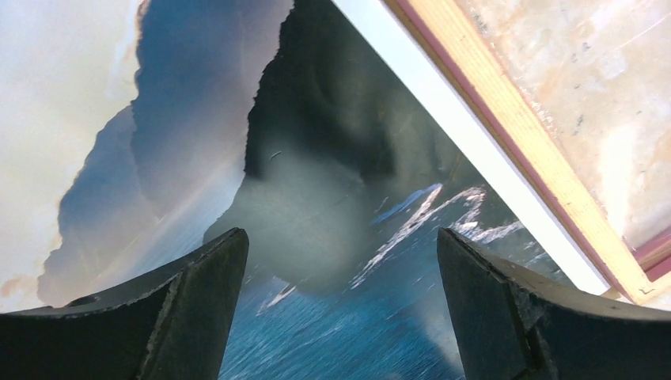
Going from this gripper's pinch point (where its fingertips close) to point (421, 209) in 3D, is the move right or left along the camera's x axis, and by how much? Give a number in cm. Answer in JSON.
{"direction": "right", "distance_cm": 4.6}

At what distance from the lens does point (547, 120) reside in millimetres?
185

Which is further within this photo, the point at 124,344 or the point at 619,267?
the point at 619,267

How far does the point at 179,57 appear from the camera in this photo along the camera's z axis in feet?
0.498

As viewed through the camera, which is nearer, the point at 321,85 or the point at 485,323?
the point at 485,323

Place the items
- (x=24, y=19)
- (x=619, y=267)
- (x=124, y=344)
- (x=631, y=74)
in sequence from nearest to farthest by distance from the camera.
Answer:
1. (x=124, y=344)
2. (x=24, y=19)
3. (x=631, y=74)
4. (x=619, y=267)

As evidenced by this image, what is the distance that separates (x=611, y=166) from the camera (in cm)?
20.1

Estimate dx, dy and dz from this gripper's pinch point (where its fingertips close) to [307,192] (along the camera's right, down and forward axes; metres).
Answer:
(-0.018, -0.018, 0.036)

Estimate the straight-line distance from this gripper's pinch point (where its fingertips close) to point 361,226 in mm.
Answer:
49

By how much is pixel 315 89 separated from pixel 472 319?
118 millimetres

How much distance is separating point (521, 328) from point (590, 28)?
0.163 metres

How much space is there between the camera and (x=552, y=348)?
68mm

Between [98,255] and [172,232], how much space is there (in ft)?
0.148

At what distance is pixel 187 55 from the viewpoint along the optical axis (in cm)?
15.2

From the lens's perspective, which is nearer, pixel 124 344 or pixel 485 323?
pixel 124 344

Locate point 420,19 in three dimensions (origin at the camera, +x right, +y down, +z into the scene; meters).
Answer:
(0.036, -0.078, 0.156)

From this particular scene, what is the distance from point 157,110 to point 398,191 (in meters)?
0.128

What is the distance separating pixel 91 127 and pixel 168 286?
122 mm

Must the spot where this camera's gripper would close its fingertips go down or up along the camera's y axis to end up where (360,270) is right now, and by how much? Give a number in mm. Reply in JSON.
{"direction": "down", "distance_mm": 30}

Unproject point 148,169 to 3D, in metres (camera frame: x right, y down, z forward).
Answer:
(-0.097, -0.011, 0.171)

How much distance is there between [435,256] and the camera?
211 millimetres

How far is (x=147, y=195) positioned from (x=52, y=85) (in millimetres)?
63

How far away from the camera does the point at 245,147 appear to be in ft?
0.562

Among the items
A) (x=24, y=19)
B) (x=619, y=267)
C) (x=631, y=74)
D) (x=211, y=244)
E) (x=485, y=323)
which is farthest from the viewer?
(x=619, y=267)

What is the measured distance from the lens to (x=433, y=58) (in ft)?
0.533

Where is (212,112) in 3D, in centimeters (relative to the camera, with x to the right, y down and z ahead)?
(-6.2, -3.7, 16.3)

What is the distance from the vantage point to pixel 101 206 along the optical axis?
0.178 metres
